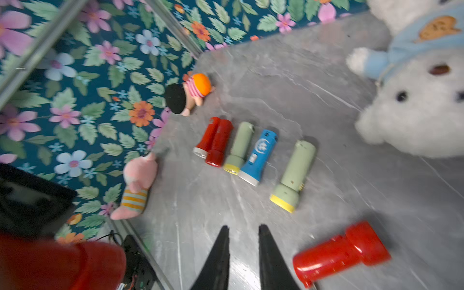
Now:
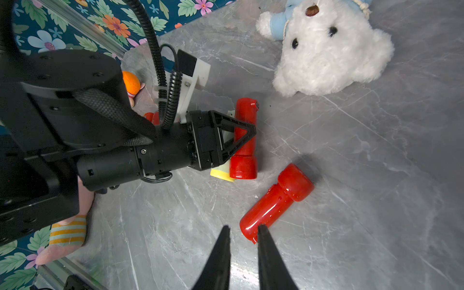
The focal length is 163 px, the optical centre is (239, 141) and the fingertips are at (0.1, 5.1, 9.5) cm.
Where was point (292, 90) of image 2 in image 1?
[379, 139]
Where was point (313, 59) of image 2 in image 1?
[425, 121]
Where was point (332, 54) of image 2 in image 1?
[454, 122]
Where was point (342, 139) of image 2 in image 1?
[437, 214]
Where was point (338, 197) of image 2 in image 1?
[419, 279]
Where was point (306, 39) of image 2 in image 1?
[422, 97]
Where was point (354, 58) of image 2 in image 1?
out of view
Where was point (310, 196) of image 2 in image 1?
[382, 264]
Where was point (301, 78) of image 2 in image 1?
[400, 135]
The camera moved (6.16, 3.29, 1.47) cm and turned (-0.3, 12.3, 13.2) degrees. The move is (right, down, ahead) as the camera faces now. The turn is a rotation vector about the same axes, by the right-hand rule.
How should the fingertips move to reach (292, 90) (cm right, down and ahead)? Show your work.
Match in image 1: (379, 139)
Lens distortion: small
With the camera's turn undone = (379, 139) rotated by (0.3, -12.3, -13.2) degrees = (324, 115)
Parallax in x = 324 - 292 = 32 px
Pixels from centre = 324 - 239 = 85 px
Depth = (focal length * move right - pixels from centre * move ahead) / parallax = (163 * 6.16 - 85 * 1.47) / 32 = (1004.08 - 124.95) / 32 = 879.13 / 32 = 27.5 cm
Right of the camera ≈ 8.9 cm
Down from the camera ≈ -8.1 cm
From the fingertips = (right, down, depth) - fingertips = (8.9, -8.1, 27.5) - (0.1, 5.1, 9.5) = (8.8, -13.2, 18.0) cm
Between the fingers? no
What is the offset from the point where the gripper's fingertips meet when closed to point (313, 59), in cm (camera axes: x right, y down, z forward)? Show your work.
Match in image 1: (425, 121)
Lens distortion: small
With the camera's turn undone = (425, 121) rotated by (0.3, -12.3, -13.2) degrees = (353, 93)
Parallax in x = 353 - 313 = 40 px
Pixels from centre = 353 - 239 = 114 px
Depth = (focal length * move right - pixels from centre * move ahead) / parallax = (163 * 6.16 - 114 * 1.47) / 40 = (1004.08 - 167.58) / 40 = 836.5 / 40 = 20.9 cm
Right of the camera ≈ 9.4 cm
Down from the camera ≈ -9.7 cm
From the fingertips = (right, down, depth) - fingertips = (9.4, -9.7, 20.9) - (0.1, 5.1, 9.5) = (9.3, -14.8, 11.4) cm
Between the fingers? no
